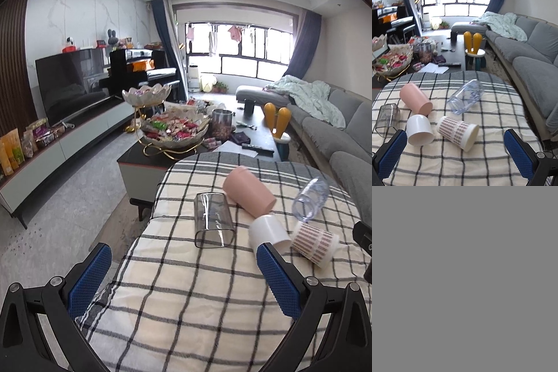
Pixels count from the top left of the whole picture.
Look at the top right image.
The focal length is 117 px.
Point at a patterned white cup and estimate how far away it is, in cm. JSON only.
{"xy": [458, 132], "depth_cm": 25.2}
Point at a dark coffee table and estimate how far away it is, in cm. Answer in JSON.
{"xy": [453, 42], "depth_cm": 122.2}
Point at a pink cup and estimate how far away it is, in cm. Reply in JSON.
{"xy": [416, 98], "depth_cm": 33.3}
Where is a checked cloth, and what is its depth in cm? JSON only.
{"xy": [453, 171], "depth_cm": 23.5}
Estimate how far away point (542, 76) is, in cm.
69.4
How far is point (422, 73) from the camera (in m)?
0.54
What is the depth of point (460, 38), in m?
1.37
